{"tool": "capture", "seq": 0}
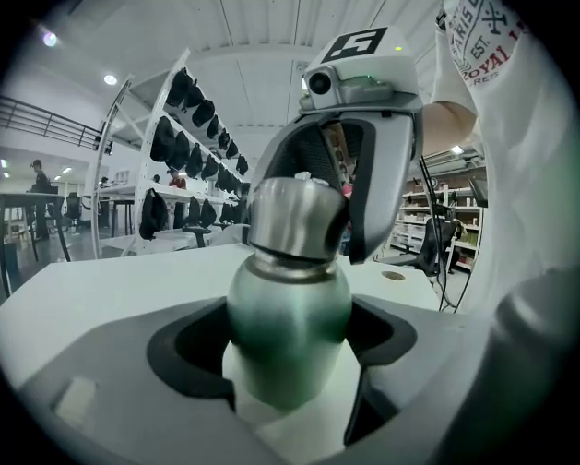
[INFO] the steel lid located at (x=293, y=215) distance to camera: 2.3 in
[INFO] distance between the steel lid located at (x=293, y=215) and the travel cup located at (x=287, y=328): 2.3 in
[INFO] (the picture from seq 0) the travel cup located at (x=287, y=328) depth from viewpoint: 2.5 in
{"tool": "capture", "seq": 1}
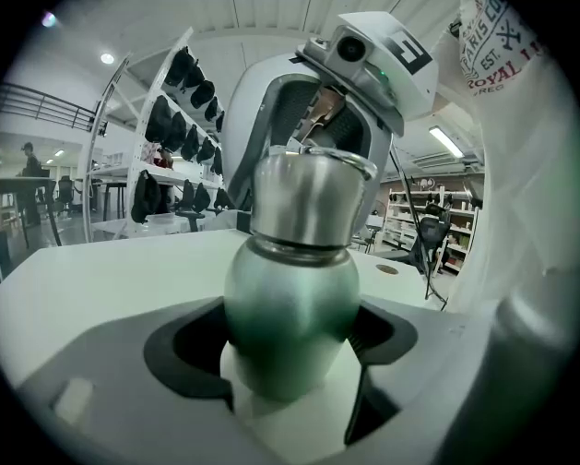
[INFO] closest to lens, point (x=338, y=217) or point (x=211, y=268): point (x=338, y=217)
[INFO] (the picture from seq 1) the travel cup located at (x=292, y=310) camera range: 2.5 in
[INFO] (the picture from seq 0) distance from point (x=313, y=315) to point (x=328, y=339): 0.9 in
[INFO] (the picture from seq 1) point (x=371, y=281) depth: 9.7 in
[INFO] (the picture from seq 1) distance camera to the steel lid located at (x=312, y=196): 2.4 in
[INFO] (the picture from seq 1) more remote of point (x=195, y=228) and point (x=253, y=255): point (x=195, y=228)
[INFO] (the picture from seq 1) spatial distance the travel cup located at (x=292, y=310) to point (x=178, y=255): 11.5 in
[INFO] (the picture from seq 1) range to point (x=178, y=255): 9.5 in
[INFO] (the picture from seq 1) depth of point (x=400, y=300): 7.4 in
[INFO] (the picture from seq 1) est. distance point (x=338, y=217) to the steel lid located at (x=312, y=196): 0.7 in
